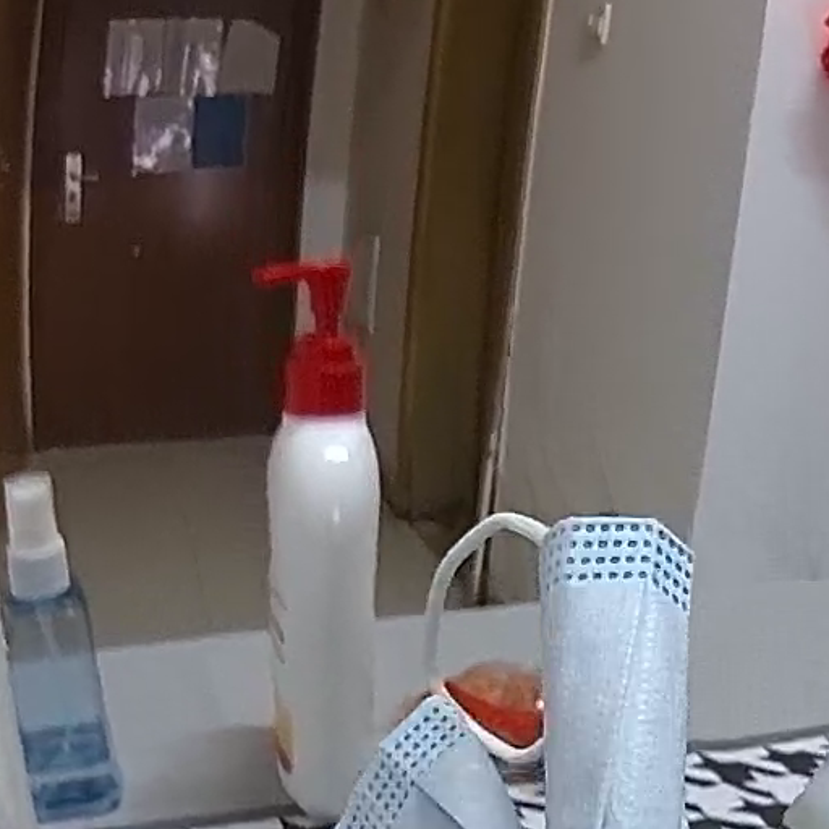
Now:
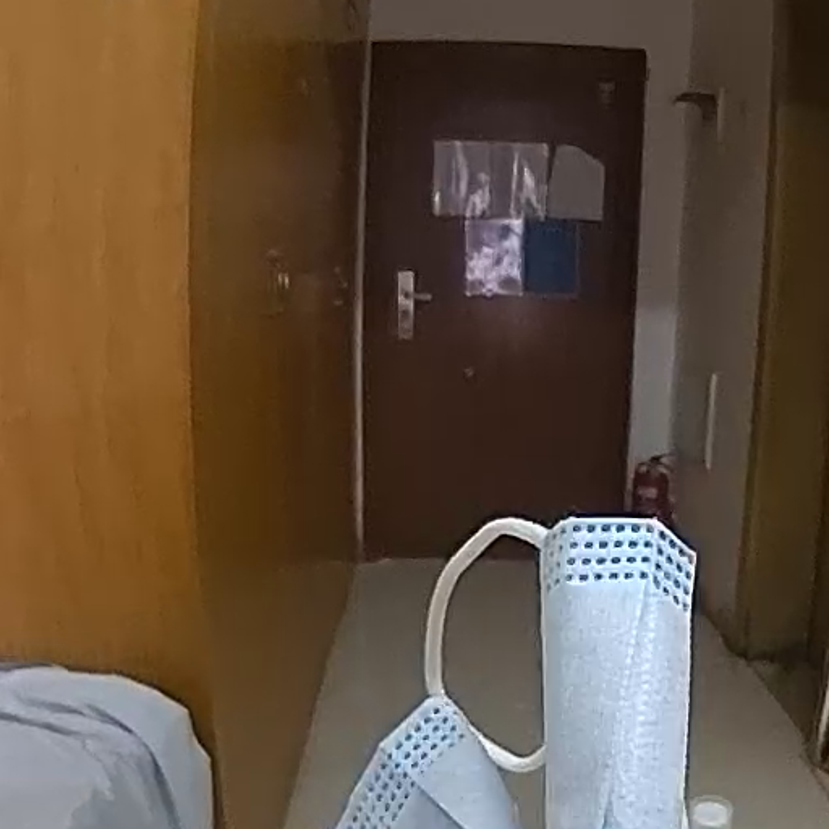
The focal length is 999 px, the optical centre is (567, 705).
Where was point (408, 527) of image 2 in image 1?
[69, 410]
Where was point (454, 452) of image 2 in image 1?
[118, 333]
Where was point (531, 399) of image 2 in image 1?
[197, 274]
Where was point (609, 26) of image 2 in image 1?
out of view
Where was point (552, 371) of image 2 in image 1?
[218, 245]
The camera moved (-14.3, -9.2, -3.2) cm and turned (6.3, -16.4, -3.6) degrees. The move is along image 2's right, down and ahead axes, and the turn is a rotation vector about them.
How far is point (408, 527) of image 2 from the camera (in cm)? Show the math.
Match in image 1: (69, 410)
Lens distortion: too large to triangulate
Estimated depth ≈ 384.5 cm
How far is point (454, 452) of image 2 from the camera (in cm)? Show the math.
Match in image 1: (118, 333)
Lens distortion: too large to triangulate
Estimated depth ≈ 375.0 cm
